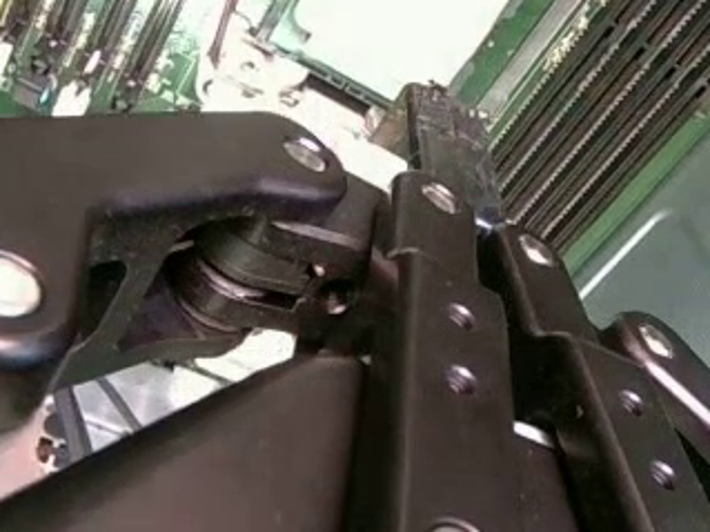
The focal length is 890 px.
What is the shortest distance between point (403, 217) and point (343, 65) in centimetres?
10.8

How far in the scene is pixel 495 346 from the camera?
0.325 ft

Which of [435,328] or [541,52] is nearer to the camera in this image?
[435,328]

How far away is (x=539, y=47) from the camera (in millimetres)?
223

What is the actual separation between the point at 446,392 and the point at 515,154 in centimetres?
16.3

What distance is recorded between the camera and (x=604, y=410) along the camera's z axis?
0.097 meters

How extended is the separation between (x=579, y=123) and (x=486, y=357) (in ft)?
0.505

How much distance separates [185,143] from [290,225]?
1.7 centimetres

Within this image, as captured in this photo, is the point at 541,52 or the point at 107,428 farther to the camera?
the point at 107,428

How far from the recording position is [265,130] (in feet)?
0.399

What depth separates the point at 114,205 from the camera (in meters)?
0.091

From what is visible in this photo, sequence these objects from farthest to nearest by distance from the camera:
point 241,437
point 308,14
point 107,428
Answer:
1. point 107,428
2. point 308,14
3. point 241,437

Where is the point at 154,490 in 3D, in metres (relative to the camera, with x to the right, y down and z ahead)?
(-0.015, 0.017, 0.068)

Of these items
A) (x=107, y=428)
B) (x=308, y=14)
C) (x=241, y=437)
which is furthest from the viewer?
(x=107, y=428)

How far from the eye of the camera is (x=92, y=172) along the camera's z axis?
0.094m

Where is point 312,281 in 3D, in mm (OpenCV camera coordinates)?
(-6, 2, 121)

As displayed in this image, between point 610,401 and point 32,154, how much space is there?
0.222ft

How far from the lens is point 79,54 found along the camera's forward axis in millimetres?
219

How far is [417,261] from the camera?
0.107m

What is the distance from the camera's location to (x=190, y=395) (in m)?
0.316

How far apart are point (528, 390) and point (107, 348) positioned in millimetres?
53

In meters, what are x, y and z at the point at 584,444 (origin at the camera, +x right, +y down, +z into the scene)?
(0.025, 0.019, 0.096)

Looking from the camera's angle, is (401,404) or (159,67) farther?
(159,67)
